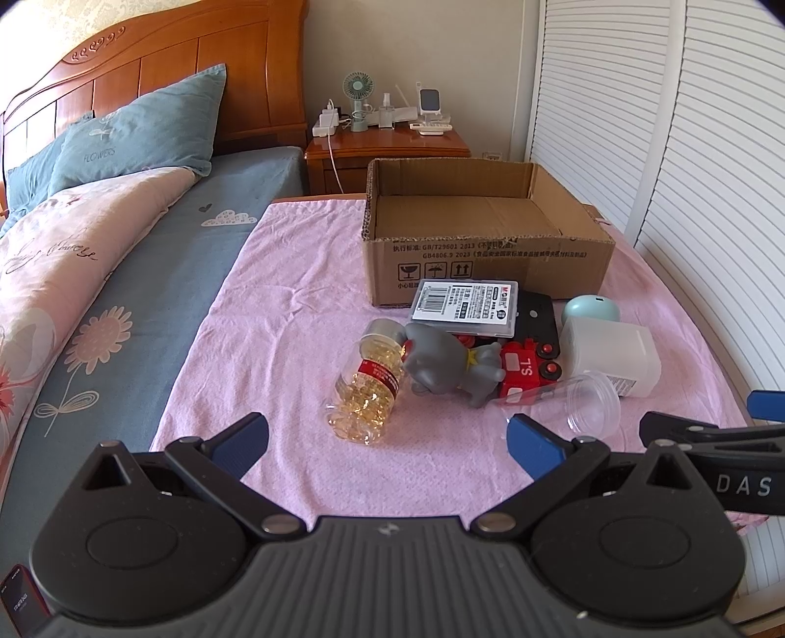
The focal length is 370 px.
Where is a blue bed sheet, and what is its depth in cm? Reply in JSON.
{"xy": [110, 382], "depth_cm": 38.3}
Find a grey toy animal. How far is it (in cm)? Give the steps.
Location: (440, 366)
Edge pixels: (405, 355), (503, 378)
Span in the image = √((503 − 405)² + (378 − 355)²) = 101 px
True span ≈ 7.0 cm
Distance from the camera = focal length × true span ÷ span in the image = 370 × 7.0 ÷ 101 = 25.6 cm
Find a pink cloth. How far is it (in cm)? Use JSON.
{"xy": [287, 315], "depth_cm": 34.5}
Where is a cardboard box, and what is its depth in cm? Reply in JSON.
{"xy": [440, 218], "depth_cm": 45.7}
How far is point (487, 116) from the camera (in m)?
1.194
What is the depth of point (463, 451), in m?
0.245
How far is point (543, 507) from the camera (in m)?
0.063
